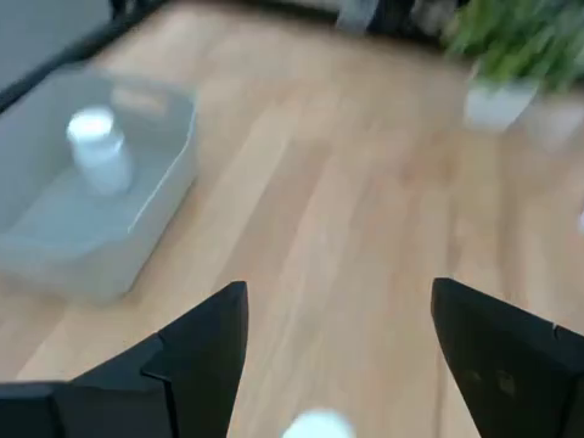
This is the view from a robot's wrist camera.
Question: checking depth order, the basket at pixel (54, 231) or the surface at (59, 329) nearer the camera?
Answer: surface at (59, 329)

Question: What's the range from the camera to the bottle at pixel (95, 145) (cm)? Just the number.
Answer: 33.4

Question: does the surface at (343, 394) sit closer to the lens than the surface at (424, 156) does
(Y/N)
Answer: Y

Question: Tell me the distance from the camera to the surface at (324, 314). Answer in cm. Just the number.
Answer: 31.8

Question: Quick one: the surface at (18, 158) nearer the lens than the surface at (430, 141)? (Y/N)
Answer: Y

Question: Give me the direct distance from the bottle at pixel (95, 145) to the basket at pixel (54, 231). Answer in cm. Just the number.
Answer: 8.5

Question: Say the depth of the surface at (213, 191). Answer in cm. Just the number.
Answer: 39.6

